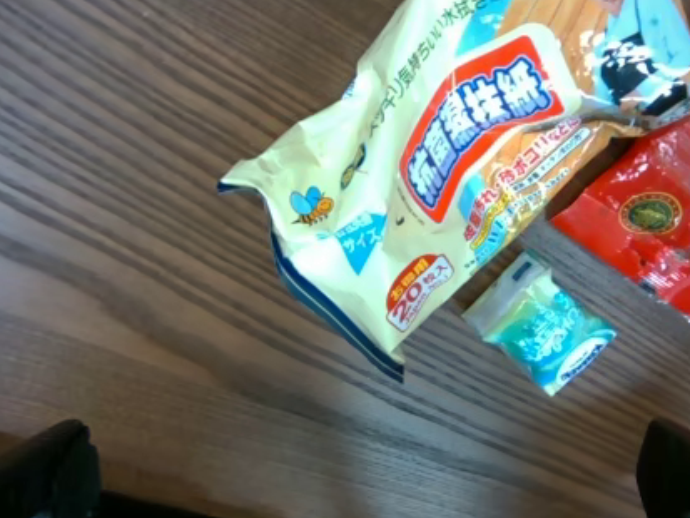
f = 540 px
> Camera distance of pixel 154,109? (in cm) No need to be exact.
23
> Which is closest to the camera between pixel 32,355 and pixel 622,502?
pixel 32,355
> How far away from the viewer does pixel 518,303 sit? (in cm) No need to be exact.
27
